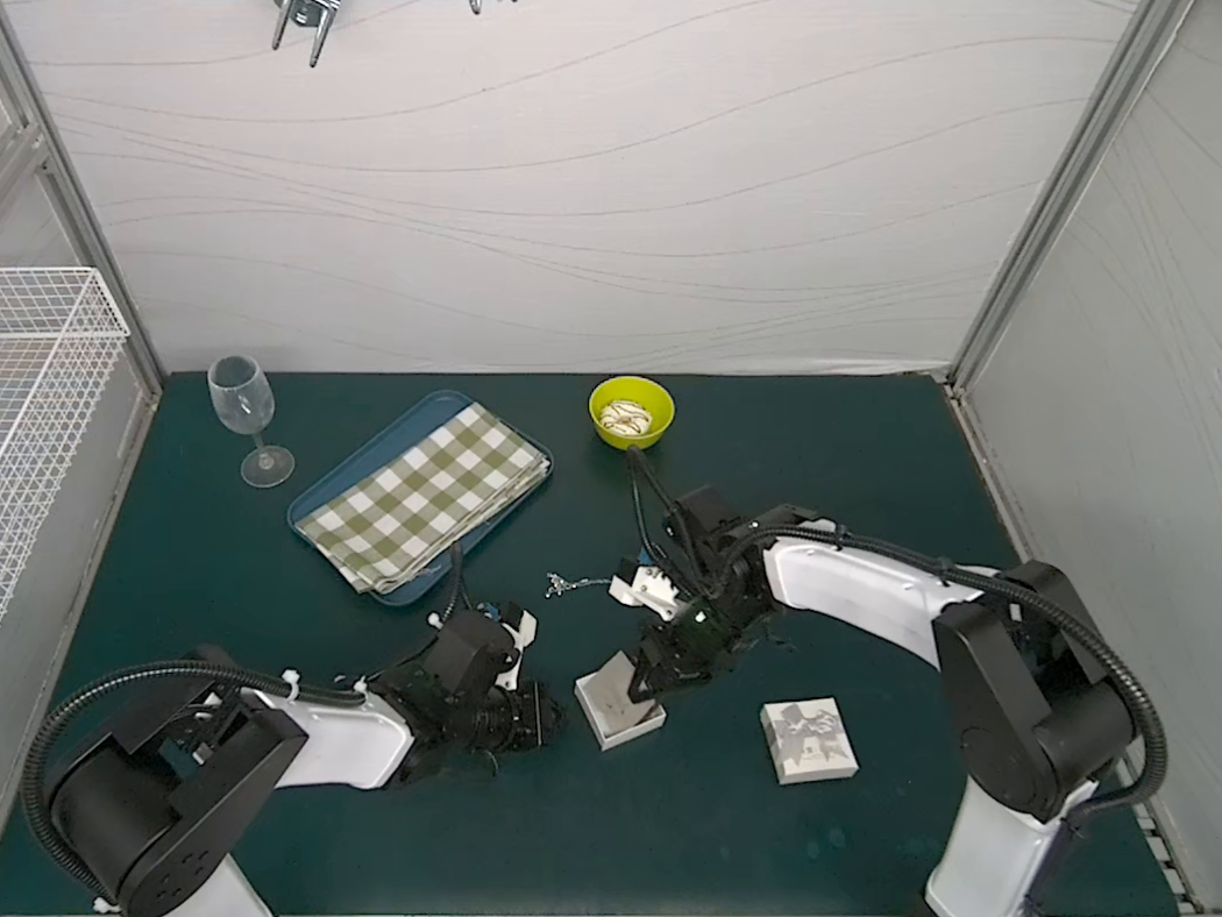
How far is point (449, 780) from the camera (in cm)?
77.5
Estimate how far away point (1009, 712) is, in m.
0.495
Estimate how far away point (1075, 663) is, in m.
0.513
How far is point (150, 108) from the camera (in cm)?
94.9
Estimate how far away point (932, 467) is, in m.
1.163
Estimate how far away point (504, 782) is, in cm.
86.7
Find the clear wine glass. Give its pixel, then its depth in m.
(240, 392), 0.997 m
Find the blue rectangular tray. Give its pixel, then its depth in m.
(379, 455), 1.141 m
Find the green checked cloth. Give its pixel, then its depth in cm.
(405, 517), 107.7 cm
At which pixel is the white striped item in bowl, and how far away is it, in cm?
(625, 417), 115.3 cm
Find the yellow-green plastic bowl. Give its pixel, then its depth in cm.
(656, 399), 116.5 cm
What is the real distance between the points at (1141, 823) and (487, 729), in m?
0.669
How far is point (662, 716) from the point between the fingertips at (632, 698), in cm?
3.8
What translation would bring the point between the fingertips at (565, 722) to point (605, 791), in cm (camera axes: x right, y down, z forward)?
4.1, 6.2, -2.9
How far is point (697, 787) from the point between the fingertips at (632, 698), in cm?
10.8
